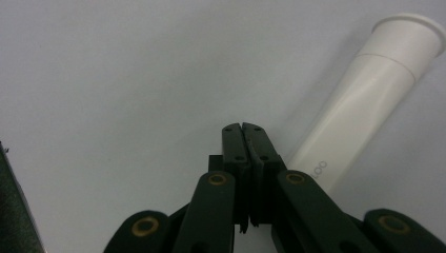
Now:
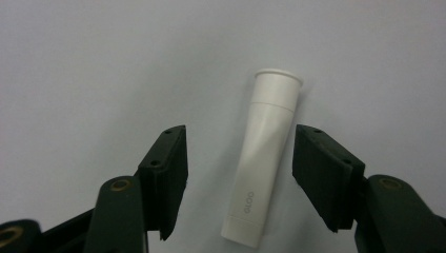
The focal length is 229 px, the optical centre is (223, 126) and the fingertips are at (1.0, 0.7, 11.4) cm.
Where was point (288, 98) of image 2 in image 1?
[419, 59]
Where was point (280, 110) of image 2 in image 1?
[402, 70]
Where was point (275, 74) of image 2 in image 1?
[415, 22]
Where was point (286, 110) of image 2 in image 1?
[410, 74]
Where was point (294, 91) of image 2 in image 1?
[430, 52]
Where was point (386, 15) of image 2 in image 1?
out of view
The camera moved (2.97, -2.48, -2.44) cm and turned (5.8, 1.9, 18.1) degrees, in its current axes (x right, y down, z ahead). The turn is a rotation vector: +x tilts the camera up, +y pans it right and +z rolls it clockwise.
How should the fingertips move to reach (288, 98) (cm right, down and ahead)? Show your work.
Match in image 1: (419, 59)
Lens distortion: small
With the camera's turn undone = (419, 59) rotated by (-5.8, -1.9, -18.1) degrees = (375, 32)
Shift in x = 375 - 288 = 87 px
Pixels from centre = 375 - 223 = 152 px
Depth = (focal length * move right - pixels from centre * move ahead) / shift = (229 * 2.97 - 152 * (-2.44)) / 87 = (680.13 - (-370.88)) / 87 = 1051.01 / 87 = 12.1 cm
Right of the camera = (x - centre x) * depth / focal length = (288 - 223) * 12.1 / 229 = 3.4 cm
Down from the camera = (y - centre y) * depth / focal length = (98 - 126) * 12.1 / 229 = -1.5 cm
Offset = (right, down, depth) - fingertips = (3.4, -1.5, 12.1) - (1.0, 0.7, 11.4) = (2.4, -2.2, 0.7) cm
Between the fingers? no
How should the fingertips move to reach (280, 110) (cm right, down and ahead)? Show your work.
Match in image 1: (402, 70)
Lens distortion: small
With the camera's turn undone = (402, 70) rotated by (-5.8, -1.9, -18.1) degrees = (364, 46)
Shift in x = 364 - 280 = 84 px
Pixels from centre = 364 - 223 = 141 px
Depth = (focal length * move right - pixels from centre * move ahead) / shift = (229 * 2.97 - 141 * (-2.44)) / 84 = (680.13 - (-344.04)) / 84 = 1024.17 / 84 = 12.2 cm
Right of the camera = (x - centre x) * depth / focal length = (280 - 223) * 12.2 / 229 = 3.0 cm
Down from the camera = (y - centre y) * depth / focal length = (110 - 126) * 12.2 / 229 = -0.9 cm
Offset = (right, down, depth) - fingertips = (3.0, -0.9, 12.2) - (1.0, 0.7, 11.4) = (2.0, -1.6, 0.8) cm
Between the fingers? maybe
